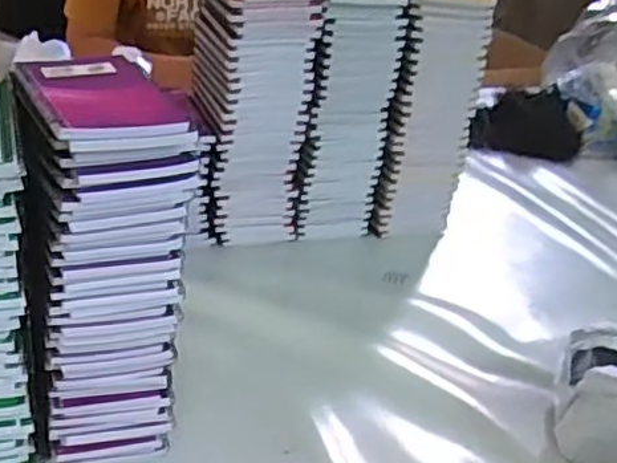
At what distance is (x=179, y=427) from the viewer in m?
0.63

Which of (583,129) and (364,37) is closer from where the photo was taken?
(364,37)

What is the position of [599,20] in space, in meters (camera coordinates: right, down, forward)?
(0.347, -0.254, 1.048)

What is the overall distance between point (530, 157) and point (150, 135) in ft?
2.99

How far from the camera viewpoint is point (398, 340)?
0.81m

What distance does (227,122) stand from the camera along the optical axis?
842 millimetres

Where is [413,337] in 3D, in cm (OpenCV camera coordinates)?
(10.3, 10.7, 81.0)

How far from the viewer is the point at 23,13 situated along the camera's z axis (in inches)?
87.36

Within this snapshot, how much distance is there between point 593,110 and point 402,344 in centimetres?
65.3

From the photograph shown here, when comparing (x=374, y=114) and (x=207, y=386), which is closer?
(x=207, y=386)

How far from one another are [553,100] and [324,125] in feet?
1.91

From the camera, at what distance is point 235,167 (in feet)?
2.83

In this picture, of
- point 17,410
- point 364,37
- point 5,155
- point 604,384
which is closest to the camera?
point 5,155

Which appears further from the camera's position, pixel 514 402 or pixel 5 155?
pixel 514 402

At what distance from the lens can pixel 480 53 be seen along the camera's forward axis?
35.70 inches

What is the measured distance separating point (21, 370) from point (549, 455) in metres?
0.43

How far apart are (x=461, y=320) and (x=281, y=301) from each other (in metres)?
0.20

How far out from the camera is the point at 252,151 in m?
0.86

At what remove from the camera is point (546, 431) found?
2.282ft

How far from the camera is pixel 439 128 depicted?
93.7 cm

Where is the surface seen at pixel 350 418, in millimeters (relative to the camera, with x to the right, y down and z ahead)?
(36, 164, 694)

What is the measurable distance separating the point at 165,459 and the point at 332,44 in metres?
0.46

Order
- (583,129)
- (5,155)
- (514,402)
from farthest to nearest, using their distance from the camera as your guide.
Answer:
1. (583,129)
2. (514,402)
3. (5,155)
